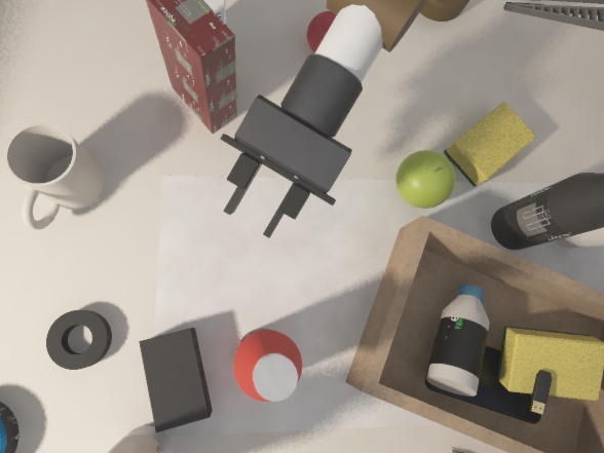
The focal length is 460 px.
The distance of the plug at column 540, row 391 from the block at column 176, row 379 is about 39.6 cm.
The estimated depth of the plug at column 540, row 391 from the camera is 51.1 cm.
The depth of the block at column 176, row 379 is 48.0 cm.
